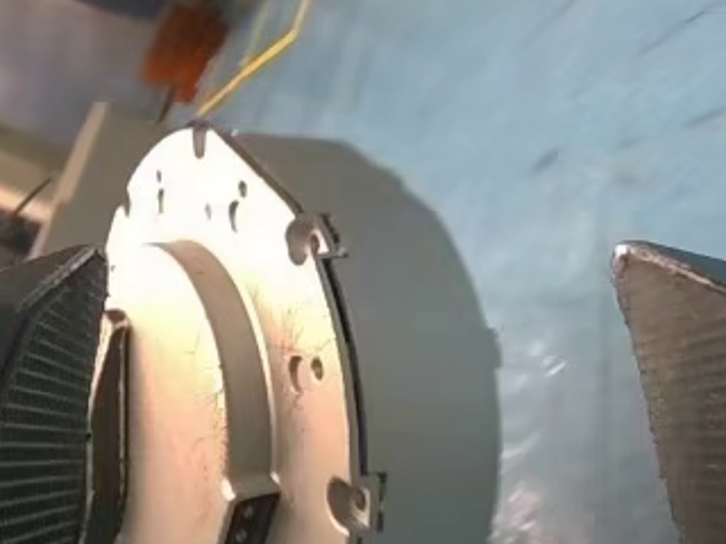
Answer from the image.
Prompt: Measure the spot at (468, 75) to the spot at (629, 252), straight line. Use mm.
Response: Approximately 233 mm.

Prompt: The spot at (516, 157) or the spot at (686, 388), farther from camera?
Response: The spot at (516, 157).

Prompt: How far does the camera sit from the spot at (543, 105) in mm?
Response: Approximately 273 mm.

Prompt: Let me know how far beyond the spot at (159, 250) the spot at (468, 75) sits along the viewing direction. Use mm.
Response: Approximately 199 mm.

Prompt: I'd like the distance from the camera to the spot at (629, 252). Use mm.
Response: Approximately 105 mm.

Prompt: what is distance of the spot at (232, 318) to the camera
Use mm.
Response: Approximately 118 mm.

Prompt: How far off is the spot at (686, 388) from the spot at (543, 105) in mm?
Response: Approximately 190 mm.

